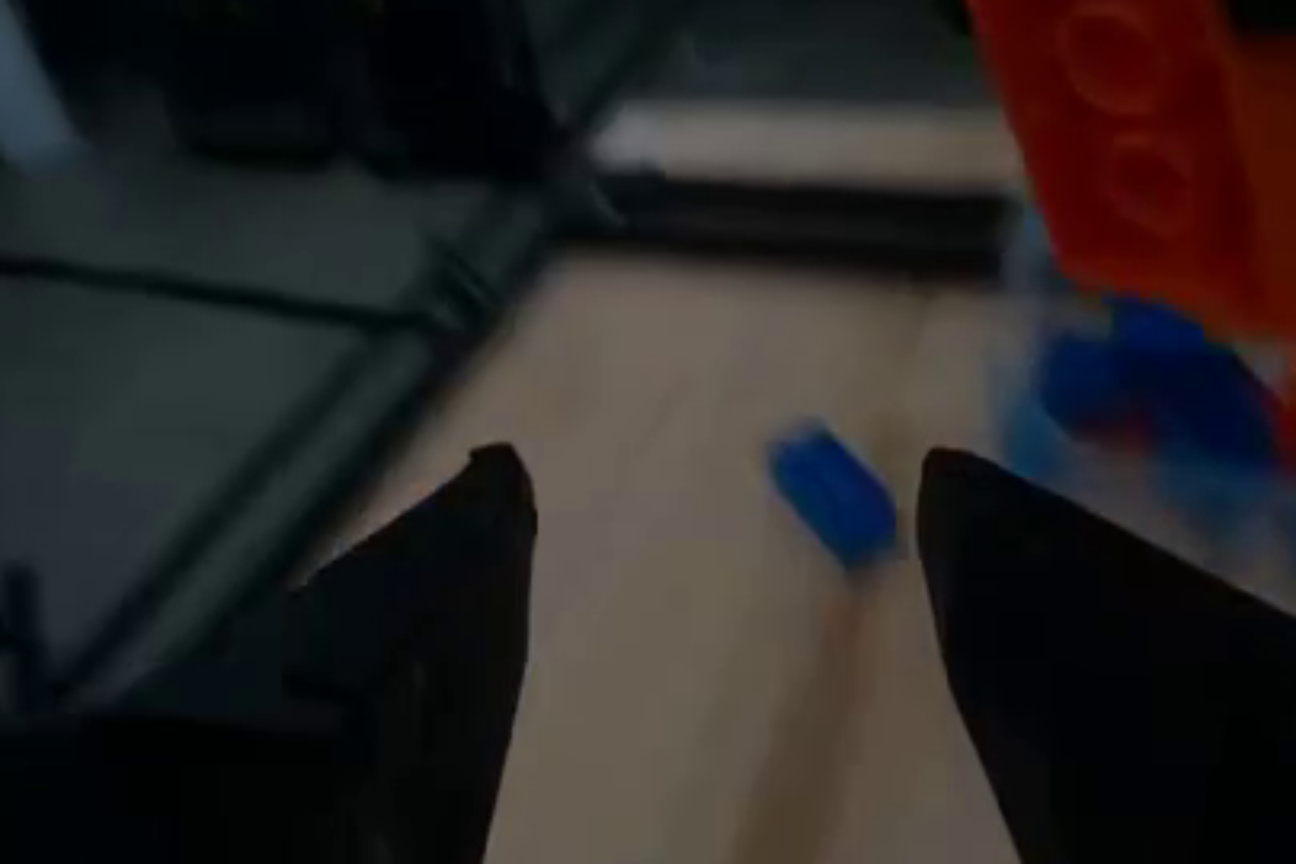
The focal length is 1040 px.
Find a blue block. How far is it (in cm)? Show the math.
Position in the image: (827, 488)
Opposite edges: (787, 437), (884, 551)
Size in pixels = √((884 - 787)² + (551 - 437)²) = 150 px
Actual size ≈ 6.9 cm
Distance = focal length × actual size / size in pixels = 1040 × 6.9 / 150 = 47.8 cm
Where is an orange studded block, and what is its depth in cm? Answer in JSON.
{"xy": [1198, 136], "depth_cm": 10.0}
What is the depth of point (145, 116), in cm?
340.5
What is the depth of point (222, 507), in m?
1.834
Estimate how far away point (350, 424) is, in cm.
195.4
